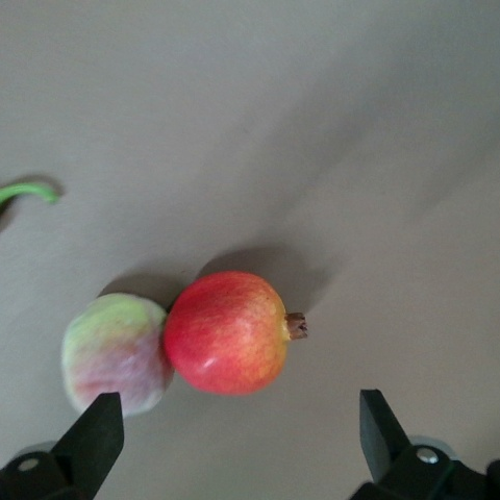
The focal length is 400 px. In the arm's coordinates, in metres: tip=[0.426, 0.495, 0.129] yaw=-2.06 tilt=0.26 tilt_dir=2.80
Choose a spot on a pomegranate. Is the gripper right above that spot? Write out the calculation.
Pomegranate: at (227, 330)
Spot straight below the gripper: (242, 324)
Error right in the picture ≈ -0.008 m
Error up in the picture ≈ -0.003 m
Picture right, in the arm's axes = (cos(yaw), sin(yaw)) = (cos(-2.06), sin(-2.06)) = (-0.470, -0.883)
Picture up, in the arm's axes = (-sin(yaw), cos(yaw)) = (0.883, -0.470)
Move = error right × picture right + error up × picture up = -0.008 × (-0.470, -0.883) + (-0.003) × (0.883, -0.470) = (0.001, 0.008) m
New position = tip + move = (0.426, 0.495) + (0.001, 0.008) = (0.427, 0.503) m
Distance to move = √(0.001² + 0.008²) = 0.008 m
Lined up (within 0.02 m)? 0.008 < 0.02, so yes
